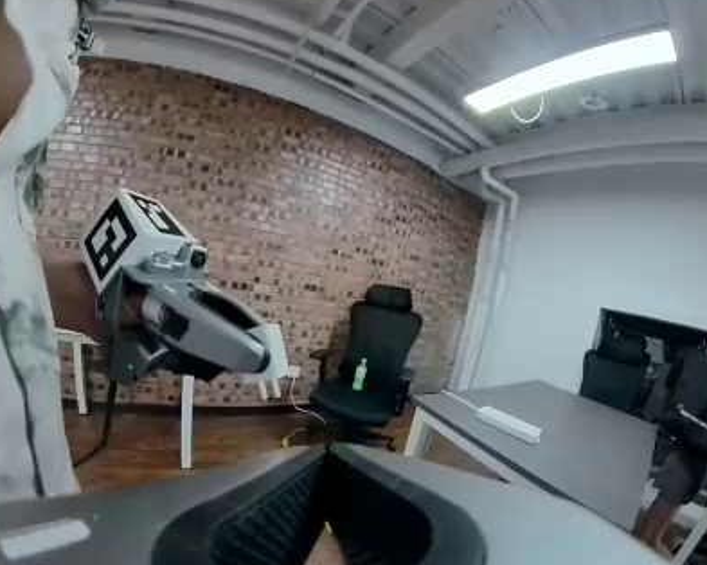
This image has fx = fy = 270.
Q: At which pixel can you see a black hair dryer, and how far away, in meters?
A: This image doesn't seem to have a black hair dryer in it.
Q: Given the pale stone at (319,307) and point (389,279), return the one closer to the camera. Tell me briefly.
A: I can't answer that: there isn't a pale stone in the photo.
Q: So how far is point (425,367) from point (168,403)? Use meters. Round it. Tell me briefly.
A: approx 2.3 meters
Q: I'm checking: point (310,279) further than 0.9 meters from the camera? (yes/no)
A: yes
